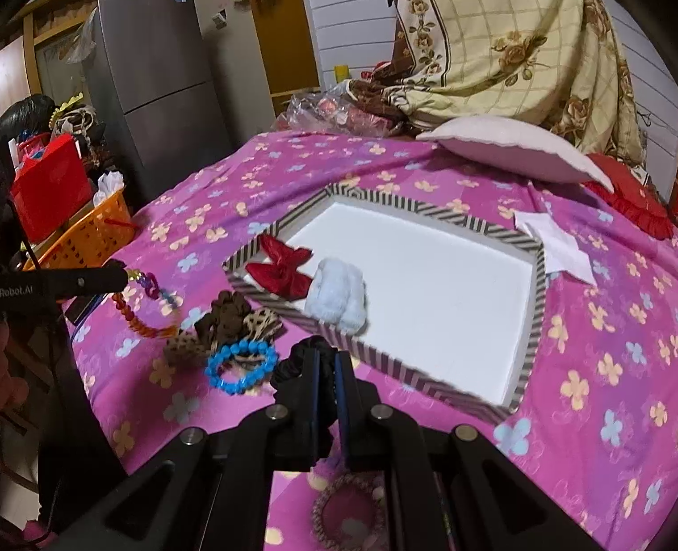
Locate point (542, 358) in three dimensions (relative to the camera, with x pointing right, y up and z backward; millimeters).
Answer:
(200, -77, -202)

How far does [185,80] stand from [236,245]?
49.39 inches

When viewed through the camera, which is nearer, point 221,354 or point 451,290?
point 221,354

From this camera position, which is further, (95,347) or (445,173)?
(445,173)

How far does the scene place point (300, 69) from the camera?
1097mm

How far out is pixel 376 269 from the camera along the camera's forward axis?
321 millimetres

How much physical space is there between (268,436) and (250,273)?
0.226 m

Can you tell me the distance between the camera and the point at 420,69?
801 millimetres

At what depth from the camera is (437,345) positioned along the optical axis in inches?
9.35

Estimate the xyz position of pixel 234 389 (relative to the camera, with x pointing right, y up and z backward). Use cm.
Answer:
(-9.3, -10.2, -21.8)

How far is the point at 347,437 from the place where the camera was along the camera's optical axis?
0.065 meters

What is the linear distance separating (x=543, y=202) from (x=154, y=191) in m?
1.464

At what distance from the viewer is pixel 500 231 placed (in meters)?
0.304

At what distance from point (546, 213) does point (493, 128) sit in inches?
7.89

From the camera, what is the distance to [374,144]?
26.66 inches

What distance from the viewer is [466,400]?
0.172 m

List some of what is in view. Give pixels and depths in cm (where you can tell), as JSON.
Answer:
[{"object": "pink floral bedspread", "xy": [603, 384]}, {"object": "black scrunchie", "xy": [290, 366], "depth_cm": 13.1}, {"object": "leopard-print scrunchie", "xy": [263, 324], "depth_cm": 27.5}, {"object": "red bow", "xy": [286, 268], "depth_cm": 30.6}, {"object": "orange basket", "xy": [89, 237], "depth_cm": 38.8}, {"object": "white fluffy scrunchie", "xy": [337, 295], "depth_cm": 23.6}]

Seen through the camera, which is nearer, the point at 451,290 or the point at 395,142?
the point at 451,290
